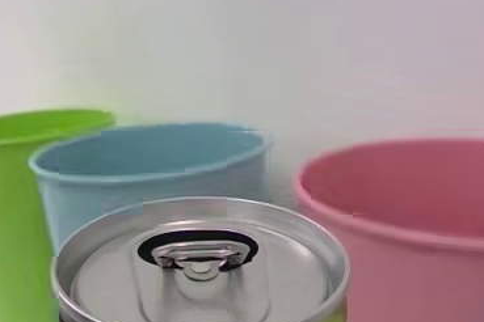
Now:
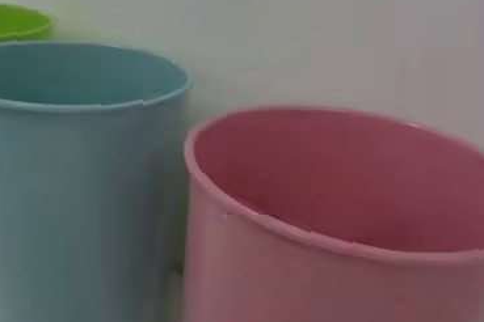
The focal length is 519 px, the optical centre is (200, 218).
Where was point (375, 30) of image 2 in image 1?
[434, 62]
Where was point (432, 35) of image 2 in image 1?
out of view
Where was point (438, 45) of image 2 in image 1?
out of view
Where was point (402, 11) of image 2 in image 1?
[457, 39]
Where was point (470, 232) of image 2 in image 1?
out of view
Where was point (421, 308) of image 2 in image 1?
out of view
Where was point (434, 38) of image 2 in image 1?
out of view
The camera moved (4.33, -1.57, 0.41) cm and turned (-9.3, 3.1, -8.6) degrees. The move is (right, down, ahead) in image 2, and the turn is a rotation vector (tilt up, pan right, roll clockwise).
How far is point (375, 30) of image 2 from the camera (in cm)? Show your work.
Match in image 1: (434, 62)
Lens distortion: small
Corrected for the turn = (434, 62) rotated by (9.3, -3.1, 8.6) degrees = (441, 7)
Shift in x = 441 − 375 = 66 px
Pixels from centre = 441 − 200 = 241 px
Depth = (focal length × move right − pixels from centre × move ahead) / shift = (519 × 4.33 − 241 × 0.41) / 66 = (2247.27 − 98.81) / 66 = 2148.46 / 66 = 32.6 cm
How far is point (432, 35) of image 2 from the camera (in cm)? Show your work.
Match in image 1: out of view, so can't triangulate
Depth by eye ≈ 29.9 cm
